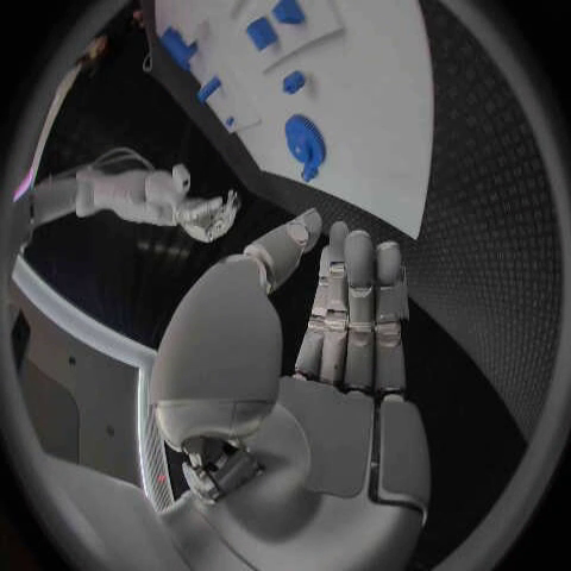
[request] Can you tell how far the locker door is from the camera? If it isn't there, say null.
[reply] null
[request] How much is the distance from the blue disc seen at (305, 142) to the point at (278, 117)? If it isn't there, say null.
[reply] Approx. 0.061 meters
